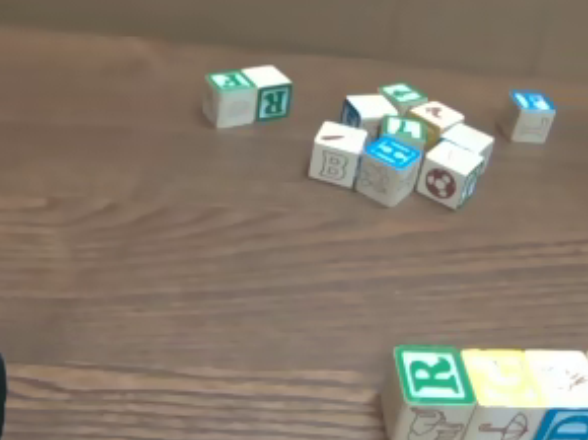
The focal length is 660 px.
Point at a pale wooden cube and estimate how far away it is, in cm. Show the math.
Location: (426, 398)
Opposite edges: (382, 397), (473, 397)
Apparent size = 473 - 382 = 91 px
Real size ≈ 3.8 cm
Distance = focal length · real size / apparent size = 660 · 3.8 / 91 = 27.6 cm
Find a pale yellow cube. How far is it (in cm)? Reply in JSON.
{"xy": [503, 424], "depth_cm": 27.0}
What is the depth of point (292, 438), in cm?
27.4
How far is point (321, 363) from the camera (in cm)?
30.9
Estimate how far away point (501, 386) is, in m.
0.272
